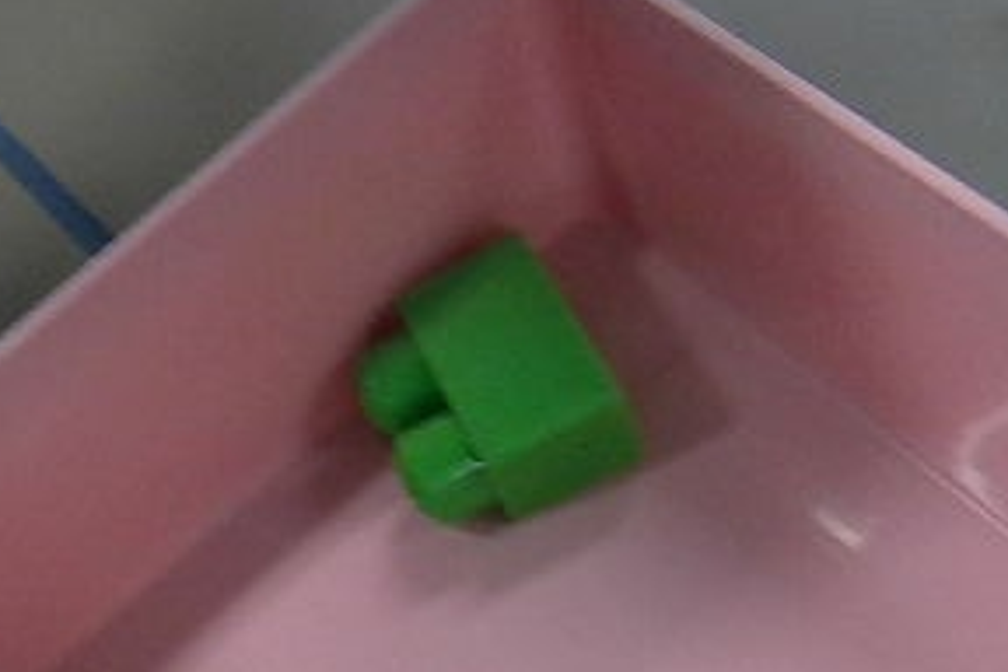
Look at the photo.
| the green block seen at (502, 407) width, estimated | 2 in |
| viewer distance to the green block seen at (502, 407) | 16 in |
